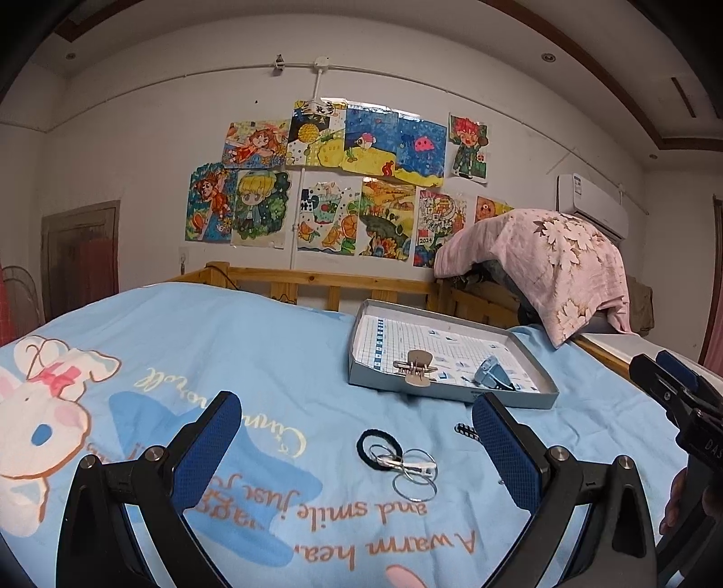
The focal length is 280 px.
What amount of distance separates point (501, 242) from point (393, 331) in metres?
0.478

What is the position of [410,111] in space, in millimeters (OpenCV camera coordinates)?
(259, -1002, 1085)

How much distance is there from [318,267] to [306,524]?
113.9 centimetres

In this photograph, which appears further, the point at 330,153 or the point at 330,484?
the point at 330,153

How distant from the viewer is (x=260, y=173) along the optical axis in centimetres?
108.6

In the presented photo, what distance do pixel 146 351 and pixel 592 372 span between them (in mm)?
733

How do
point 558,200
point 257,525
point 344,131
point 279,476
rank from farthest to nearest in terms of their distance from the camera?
1. point 558,200
2. point 344,131
3. point 279,476
4. point 257,525

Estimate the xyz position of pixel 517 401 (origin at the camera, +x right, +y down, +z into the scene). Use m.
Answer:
(0.242, 0.130, 0.359)

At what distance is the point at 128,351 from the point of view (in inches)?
9.75

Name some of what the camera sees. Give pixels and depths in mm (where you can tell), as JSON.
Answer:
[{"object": "black hair tie", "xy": [378, 445]}, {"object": "grey tray", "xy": [452, 395], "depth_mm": 363}]

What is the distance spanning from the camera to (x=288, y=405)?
30.2 centimetres

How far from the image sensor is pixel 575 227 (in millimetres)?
602

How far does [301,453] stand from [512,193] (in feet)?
5.193

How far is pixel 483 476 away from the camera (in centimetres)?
22.7

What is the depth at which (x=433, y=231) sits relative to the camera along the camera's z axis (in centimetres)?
126.6

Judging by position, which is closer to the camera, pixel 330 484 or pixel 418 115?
pixel 330 484

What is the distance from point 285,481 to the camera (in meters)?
0.210

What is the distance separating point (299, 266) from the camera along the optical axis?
1227 millimetres
